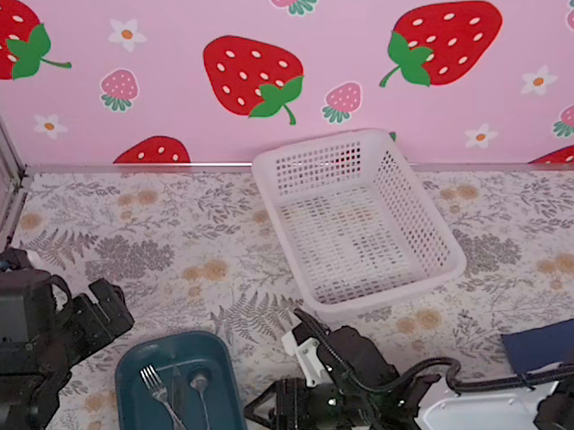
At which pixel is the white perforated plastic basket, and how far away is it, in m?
(357, 229), 1.138 m
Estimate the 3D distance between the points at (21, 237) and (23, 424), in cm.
67.7
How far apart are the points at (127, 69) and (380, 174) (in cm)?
49.6
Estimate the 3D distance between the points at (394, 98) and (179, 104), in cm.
39.9
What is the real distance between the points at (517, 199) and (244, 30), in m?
0.60
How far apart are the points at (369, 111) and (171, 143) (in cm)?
39.3
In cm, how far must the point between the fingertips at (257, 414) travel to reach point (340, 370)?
22.3
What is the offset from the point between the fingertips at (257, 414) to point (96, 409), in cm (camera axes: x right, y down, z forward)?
-23.9, 1.1, 5.9
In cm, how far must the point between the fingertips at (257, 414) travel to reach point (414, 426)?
26.9
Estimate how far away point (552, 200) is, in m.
1.20
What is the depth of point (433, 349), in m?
1.00
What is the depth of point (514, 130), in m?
1.22
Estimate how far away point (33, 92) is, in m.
1.14
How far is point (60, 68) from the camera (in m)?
1.11
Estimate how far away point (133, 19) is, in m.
1.04
